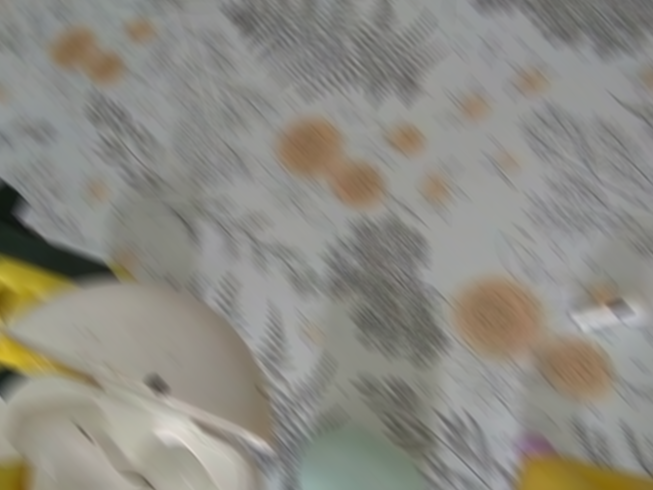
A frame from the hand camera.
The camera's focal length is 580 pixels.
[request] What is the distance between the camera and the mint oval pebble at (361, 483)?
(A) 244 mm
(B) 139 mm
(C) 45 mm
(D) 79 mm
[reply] (A) 244 mm
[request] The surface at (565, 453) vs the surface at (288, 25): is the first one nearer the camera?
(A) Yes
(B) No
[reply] (A) Yes
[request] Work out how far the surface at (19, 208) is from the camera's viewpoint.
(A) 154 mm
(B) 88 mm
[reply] (A) 154 mm
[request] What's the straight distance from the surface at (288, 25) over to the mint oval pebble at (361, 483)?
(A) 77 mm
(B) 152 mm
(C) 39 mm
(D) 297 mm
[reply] (D) 297 mm
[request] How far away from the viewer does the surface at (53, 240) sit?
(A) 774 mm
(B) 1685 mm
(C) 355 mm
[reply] (C) 355 mm
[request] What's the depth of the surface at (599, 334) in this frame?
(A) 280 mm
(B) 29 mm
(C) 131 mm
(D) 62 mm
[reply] (A) 280 mm
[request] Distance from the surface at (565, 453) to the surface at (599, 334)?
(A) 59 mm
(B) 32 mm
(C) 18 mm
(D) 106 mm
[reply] (A) 59 mm
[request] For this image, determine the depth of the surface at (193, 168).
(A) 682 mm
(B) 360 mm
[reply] (B) 360 mm
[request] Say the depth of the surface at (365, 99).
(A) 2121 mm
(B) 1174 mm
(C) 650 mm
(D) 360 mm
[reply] (D) 360 mm
